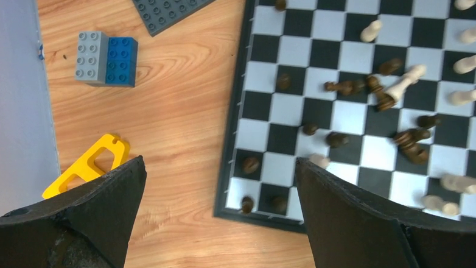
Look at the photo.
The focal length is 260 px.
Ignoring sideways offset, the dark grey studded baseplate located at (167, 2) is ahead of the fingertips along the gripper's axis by 28 centimetres.
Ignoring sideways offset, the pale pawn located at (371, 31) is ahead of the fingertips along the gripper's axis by 20 centimetres.
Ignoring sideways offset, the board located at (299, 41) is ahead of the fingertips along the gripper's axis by 21 centimetres.
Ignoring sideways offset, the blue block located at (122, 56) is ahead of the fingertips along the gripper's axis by 21 centimetres.
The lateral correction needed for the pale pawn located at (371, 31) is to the right.
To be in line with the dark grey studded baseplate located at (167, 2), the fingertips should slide 7 centimetres left.
